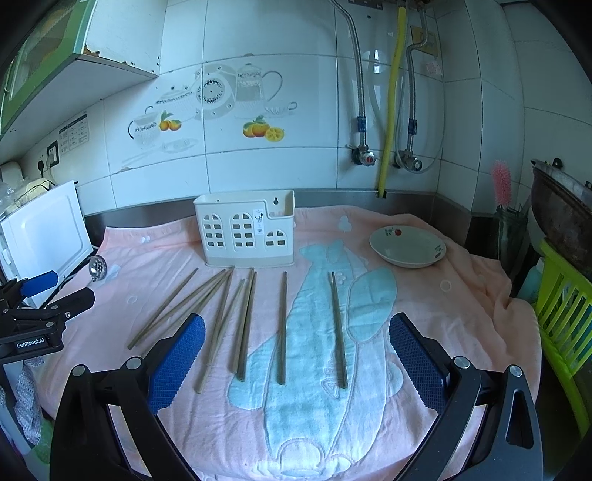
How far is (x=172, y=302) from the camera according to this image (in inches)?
14.16

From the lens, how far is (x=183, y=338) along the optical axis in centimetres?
8.5

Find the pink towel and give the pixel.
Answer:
(462, 315)

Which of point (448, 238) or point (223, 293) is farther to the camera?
point (448, 238)

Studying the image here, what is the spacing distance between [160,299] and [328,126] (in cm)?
53.1

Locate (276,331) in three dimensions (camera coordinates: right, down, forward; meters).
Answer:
(-0.026, 0.115, 0.314)

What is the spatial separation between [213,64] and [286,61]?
17.7cm

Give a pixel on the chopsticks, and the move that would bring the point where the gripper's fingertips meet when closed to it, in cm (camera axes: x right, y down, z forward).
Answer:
[282, 325], offset (-1.9, 7.2, 19.2)

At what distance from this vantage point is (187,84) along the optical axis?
401 millimetres

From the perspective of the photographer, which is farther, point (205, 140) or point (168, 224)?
point (168, 224)

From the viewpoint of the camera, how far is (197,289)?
0.396m

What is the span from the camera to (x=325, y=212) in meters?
0.563

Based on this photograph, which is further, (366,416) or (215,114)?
(215,114)

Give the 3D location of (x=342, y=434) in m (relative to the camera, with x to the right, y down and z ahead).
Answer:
(0.050, 0.191, 0.179)

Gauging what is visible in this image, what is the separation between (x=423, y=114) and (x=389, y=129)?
0.144 meters

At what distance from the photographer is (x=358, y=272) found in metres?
0.443

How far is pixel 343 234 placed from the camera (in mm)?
578

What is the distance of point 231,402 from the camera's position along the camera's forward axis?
0.214m

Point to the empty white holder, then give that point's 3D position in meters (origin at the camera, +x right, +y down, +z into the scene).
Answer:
[246,229], at (-0.092, -0.041, 0.422)

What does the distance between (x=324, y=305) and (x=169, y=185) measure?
0.497 metres
